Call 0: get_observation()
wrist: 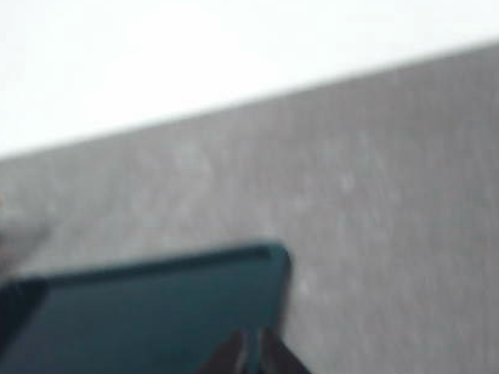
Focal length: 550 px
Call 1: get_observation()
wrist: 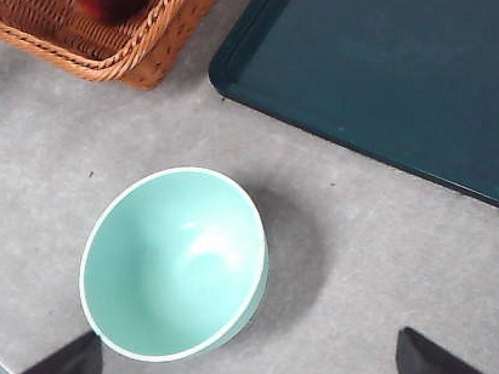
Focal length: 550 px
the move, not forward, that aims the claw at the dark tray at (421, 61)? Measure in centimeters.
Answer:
11.8 cm right, then 3.5 cm up
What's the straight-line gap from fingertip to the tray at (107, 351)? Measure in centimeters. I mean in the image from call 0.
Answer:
roughly 27.0 cm
